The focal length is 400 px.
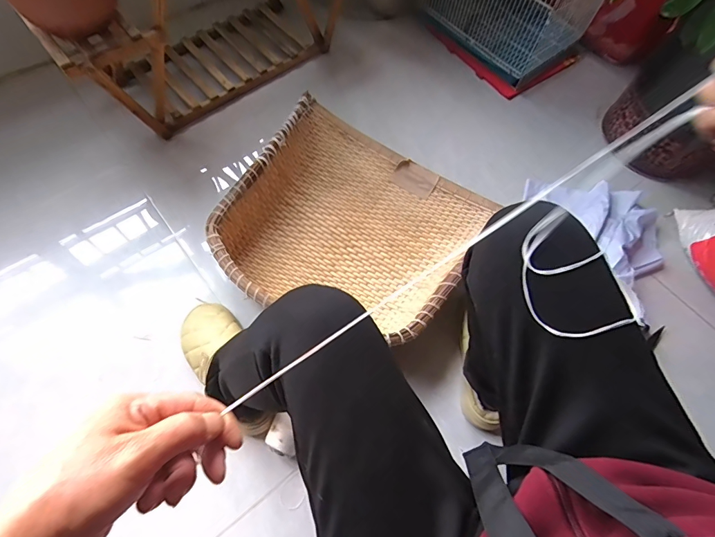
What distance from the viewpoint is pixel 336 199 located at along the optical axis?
981mm

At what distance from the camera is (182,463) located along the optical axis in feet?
0.830

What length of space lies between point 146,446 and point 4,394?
0.792 meters

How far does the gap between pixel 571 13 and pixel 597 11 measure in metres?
0.077

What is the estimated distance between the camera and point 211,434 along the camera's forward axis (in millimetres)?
245

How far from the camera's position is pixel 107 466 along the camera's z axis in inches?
7.92

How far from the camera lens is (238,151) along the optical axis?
1.127 metres

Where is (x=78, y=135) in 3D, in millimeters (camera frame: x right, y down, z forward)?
(-748, -357, 1065)

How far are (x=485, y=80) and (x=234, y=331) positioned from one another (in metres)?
1.081

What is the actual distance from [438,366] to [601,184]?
0.650m

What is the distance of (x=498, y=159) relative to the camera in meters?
1.147

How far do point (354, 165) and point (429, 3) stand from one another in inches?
26.57

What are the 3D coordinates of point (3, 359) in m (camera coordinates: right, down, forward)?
(-0.698, 0.179, 0.783)

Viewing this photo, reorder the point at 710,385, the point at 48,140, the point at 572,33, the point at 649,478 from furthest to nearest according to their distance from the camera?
the point at 572,33 > the point at 48,140 > the point at 710,385 > the point at 649,478

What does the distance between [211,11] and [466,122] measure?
0.910 meters

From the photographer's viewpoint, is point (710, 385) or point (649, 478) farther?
point (710, 385)

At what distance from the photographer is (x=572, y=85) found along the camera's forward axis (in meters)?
1.253

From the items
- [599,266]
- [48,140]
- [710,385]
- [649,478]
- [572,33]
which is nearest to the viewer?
[649,478]

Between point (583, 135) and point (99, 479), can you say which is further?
point (583, 135)

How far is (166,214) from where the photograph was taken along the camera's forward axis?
106.0 cm

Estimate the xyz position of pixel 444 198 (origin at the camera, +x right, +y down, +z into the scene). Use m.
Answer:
(0.215, -0.173, 0.978)

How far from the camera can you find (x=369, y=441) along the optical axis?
1.125ft

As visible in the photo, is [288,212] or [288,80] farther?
[288,80]
